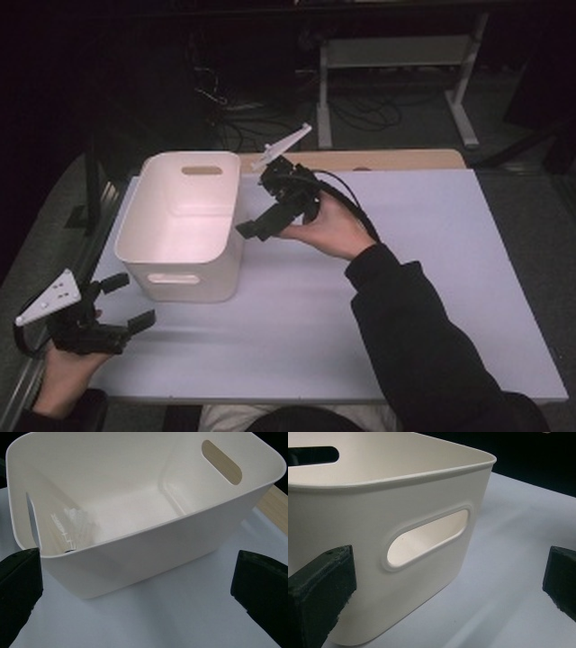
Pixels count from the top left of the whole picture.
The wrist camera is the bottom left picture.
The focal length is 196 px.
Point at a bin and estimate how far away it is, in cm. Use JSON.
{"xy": [142, 499], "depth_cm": 35.9}
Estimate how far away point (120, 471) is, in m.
0.325
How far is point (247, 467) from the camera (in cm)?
22.5
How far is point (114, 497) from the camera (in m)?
0.359
